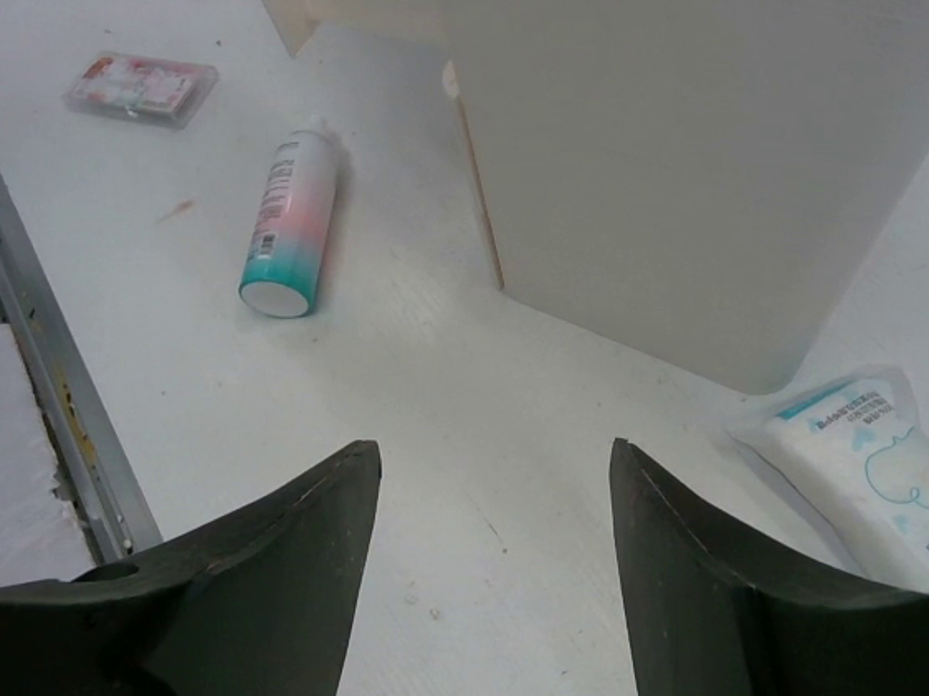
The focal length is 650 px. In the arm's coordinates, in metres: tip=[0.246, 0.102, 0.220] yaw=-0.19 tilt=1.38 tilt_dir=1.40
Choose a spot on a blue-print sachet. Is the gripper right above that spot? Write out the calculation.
Blue-print sachet: at (901, 495)
Spot straight below the gripper: (544, 607)
Error right in the picture ≈ 0.167 m
Error up in the picture ≈ 0.040 m
Picture right, in the arm's axes = (cos(yaw), sin(yaw)) = (cos(-0.19), sin(-0.19)) = (0.982, -0.189)
Picture up, in the arm's axes = (-sin(yaw), cos(yaw)) = (0.189, 0.982)
Move = error right × picture right + error up × picture up = 0.167 × (0.982, -0.189) + 0.040 × (0.189, 0.982) = (0.172, 0.008) m
Target = tip + move = (0.246, 0.102) + (0.172, 0.008) = (0.418, 0.110) m
Distance to move = √(0.172² + 0.008²) = 0.172 m
Lined up (within 0.02 m)? 0.172 ≥ 0.02, so no
